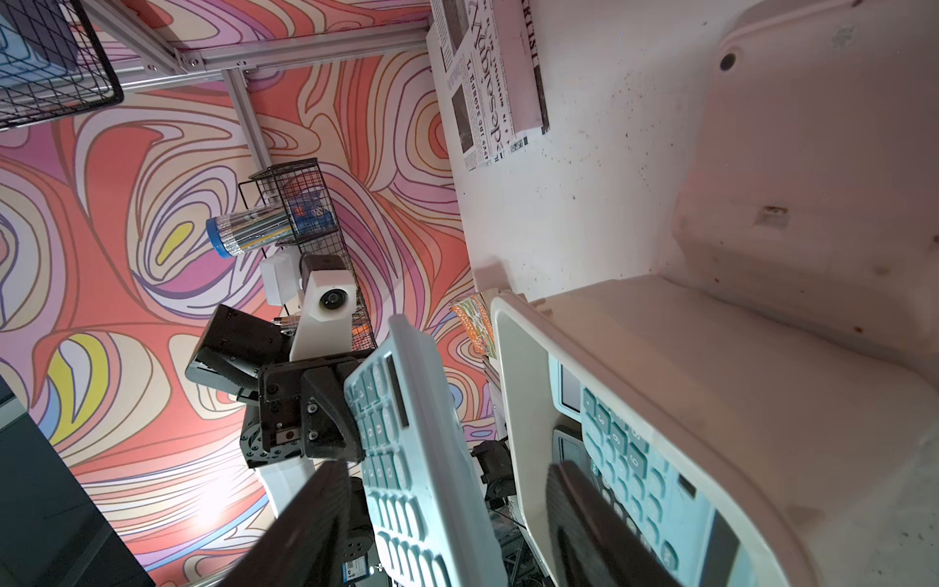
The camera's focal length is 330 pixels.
- wrist frame vert delta from the gripper axis to the newspaper at [488, 76]: Up 12.8 cm.
- the newspaper at [488, 76] left-right relation to gripper: Right.
- depth at the newspaper at [488, 76]: 39.0 cm.
- TCP advance needed to reach the calculator at [416, 458]: 4.2 cm.
